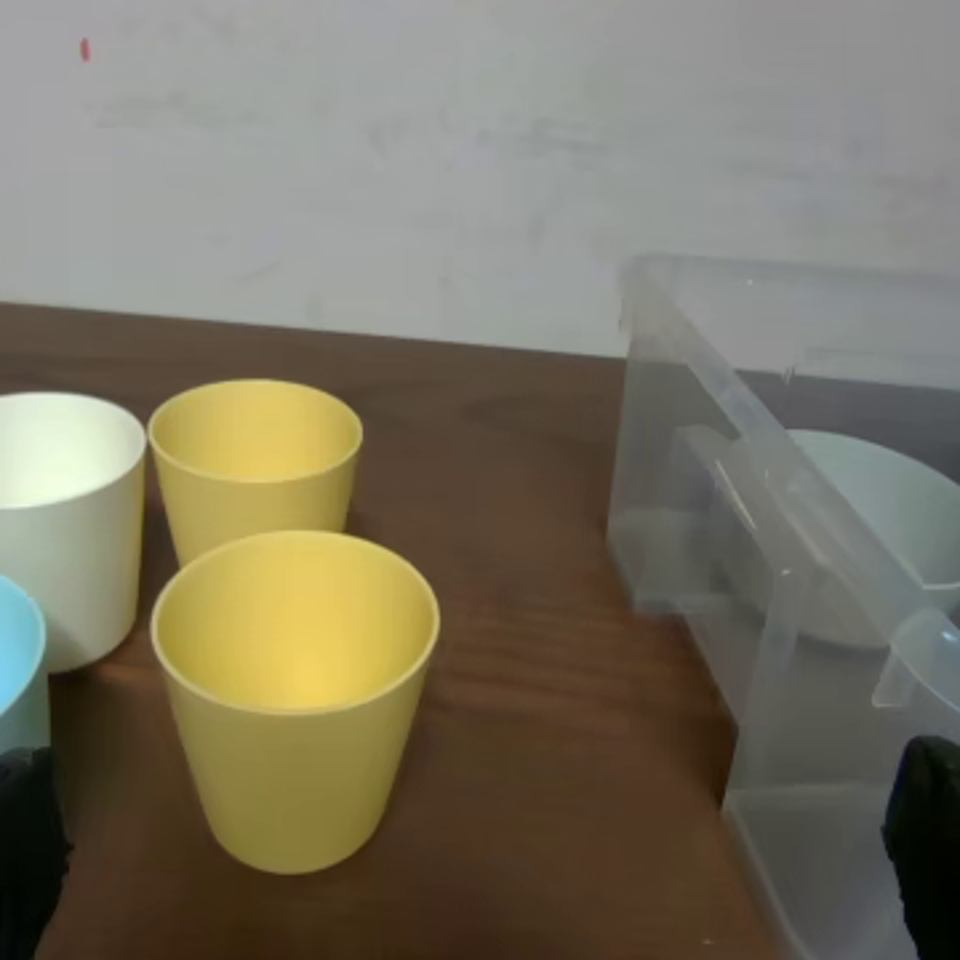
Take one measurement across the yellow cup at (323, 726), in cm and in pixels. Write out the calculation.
Real span: about 9.9 cm
Endpoints: (269, 534), (358, 847)
Span in the image = sqrt((358 - 269)^2 + (847 - 534)^2) = 325 px
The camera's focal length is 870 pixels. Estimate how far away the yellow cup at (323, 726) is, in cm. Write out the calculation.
Depth = focal length * real span / span in the image = 870 * 9.9 / 325 = 26.5 cm
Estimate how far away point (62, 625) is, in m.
0.301
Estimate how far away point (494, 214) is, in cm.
56.1
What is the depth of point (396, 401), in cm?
53.0
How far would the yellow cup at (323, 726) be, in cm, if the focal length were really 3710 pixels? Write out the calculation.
Depth = focal length * real span / span in the image = 3710 * 9.9 / 325 = 113.0 cm
